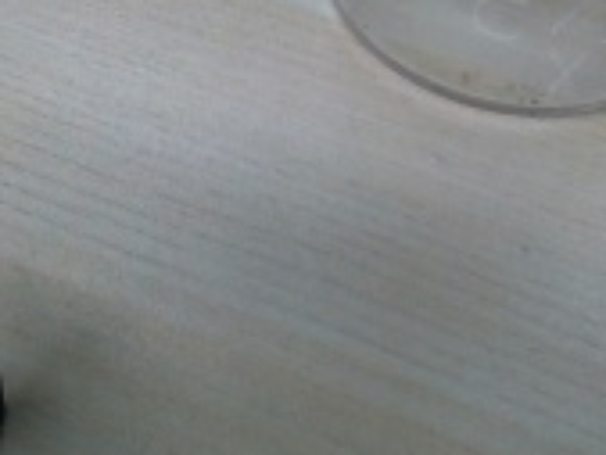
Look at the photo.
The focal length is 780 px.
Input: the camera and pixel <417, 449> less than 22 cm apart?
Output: Yes
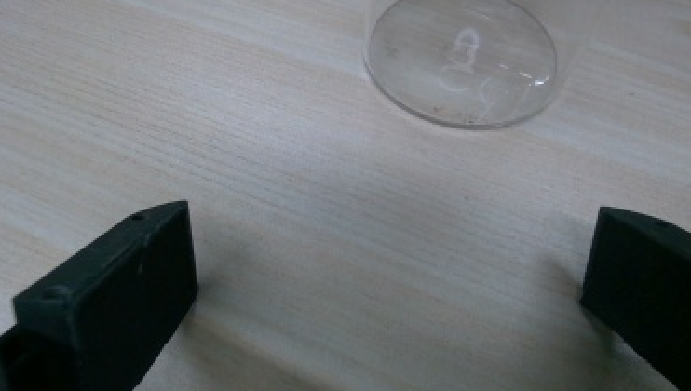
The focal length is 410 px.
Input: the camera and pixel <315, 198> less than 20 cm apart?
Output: Yes
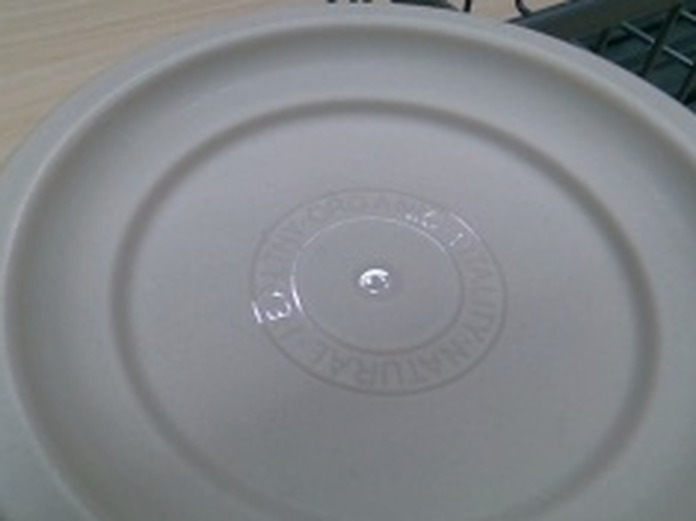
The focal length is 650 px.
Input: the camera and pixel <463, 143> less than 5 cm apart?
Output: No
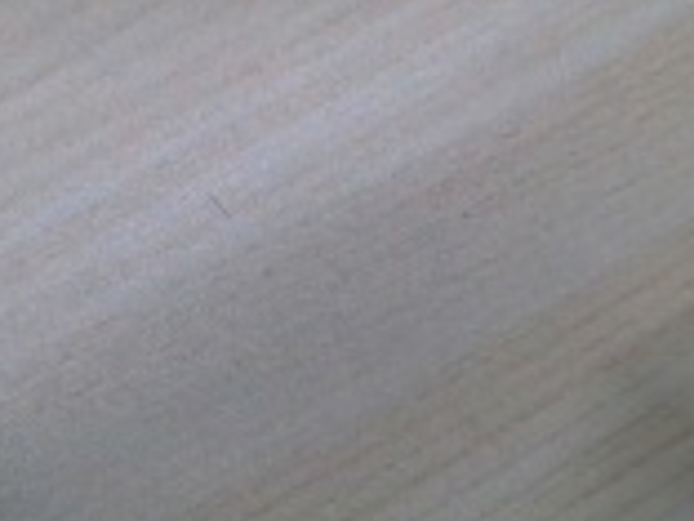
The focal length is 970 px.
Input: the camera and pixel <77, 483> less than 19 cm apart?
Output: Yes
